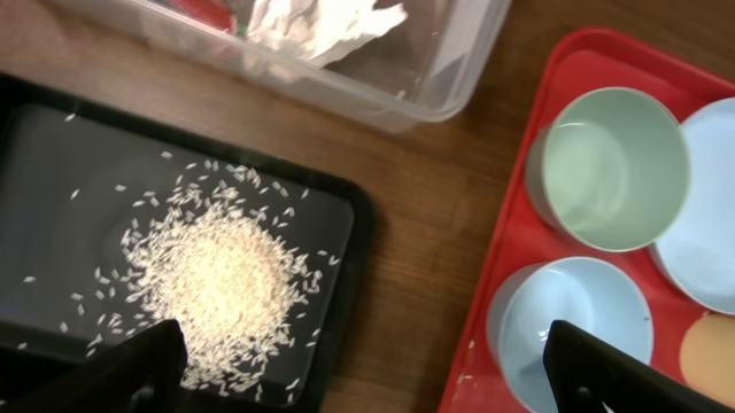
### to reach the red serving tray at (x=601, y=59) do the jaws go right? Answer yes or no.
yes

### To center the gripper on the black tray at (x=80, y=147), go left or right? Reply in plain English.
Left, that's it.

### Would the gripper still be short of the red serving tray at (x=601, y=59) after advancing 5 inches in the direction it points? Answer yes or no.
yes

### How far above or below the gripper's pointing line does the red serving tray at (x=601, y=59) sit in the in-hand camera? Roughly is fine. Reply in plain English.
Nudge it 2 inches up.

### what depth is the black tray at (x=80, y=147) at
Roughly is fine. Reply in plain English.
I'd say 10 inches.

